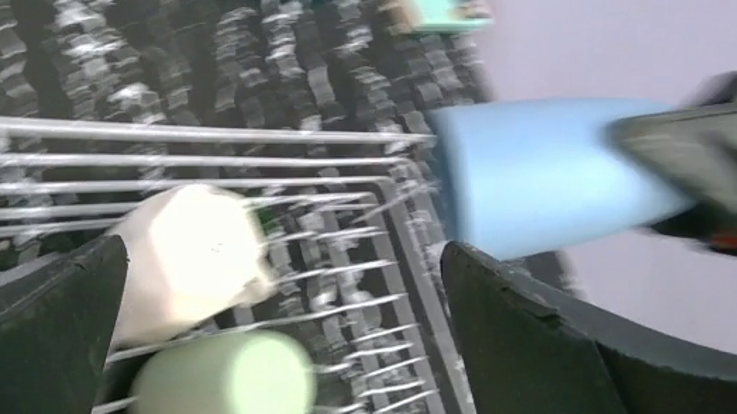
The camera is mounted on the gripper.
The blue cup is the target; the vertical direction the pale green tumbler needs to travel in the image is up.
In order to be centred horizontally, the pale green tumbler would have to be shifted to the right.
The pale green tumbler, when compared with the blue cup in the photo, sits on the left.
